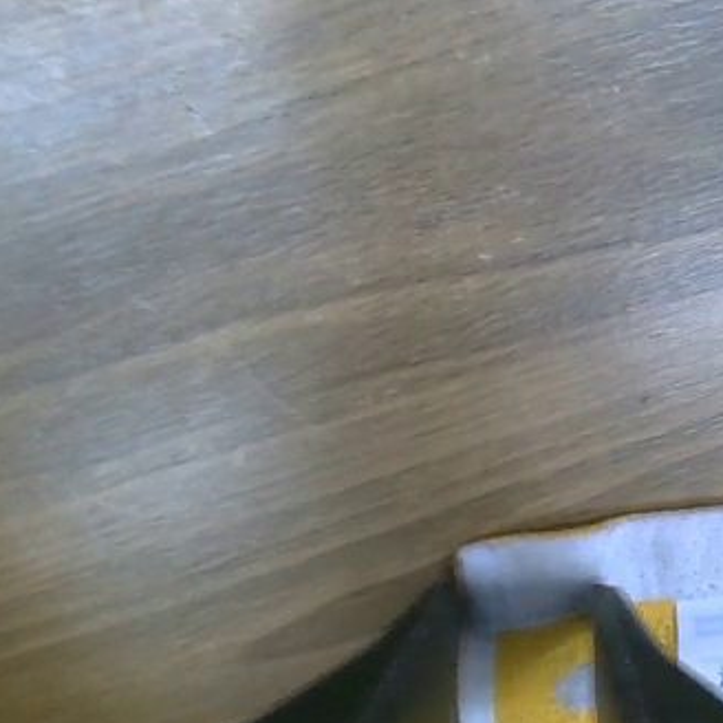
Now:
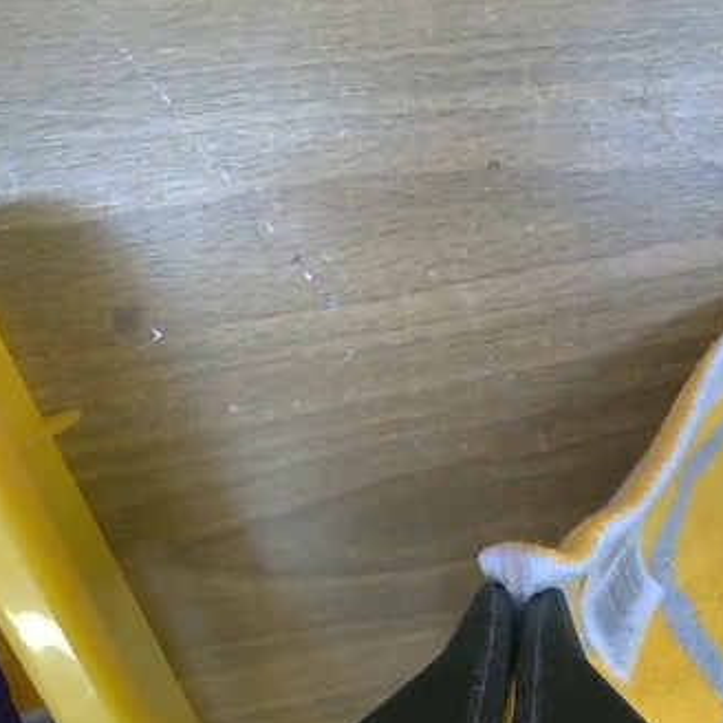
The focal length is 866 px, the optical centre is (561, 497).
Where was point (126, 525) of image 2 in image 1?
out of view
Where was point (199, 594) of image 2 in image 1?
out of view
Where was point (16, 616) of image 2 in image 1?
out of view
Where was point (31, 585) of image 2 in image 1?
out of view
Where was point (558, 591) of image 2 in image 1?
on the gripper
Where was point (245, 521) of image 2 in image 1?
out of view
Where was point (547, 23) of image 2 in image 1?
out of view
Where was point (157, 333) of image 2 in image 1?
out of view
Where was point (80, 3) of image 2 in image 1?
out of view
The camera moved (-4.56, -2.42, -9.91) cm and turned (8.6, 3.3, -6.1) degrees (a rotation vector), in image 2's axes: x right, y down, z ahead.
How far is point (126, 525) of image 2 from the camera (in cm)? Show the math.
Match in image 1: out of view, so can't triangulate
Depth by eye ~ 20.5 cm
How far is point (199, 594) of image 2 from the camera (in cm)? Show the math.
Match in image 1: out of view, so can't triangulate
Depth by eye ~ 21.4 cm
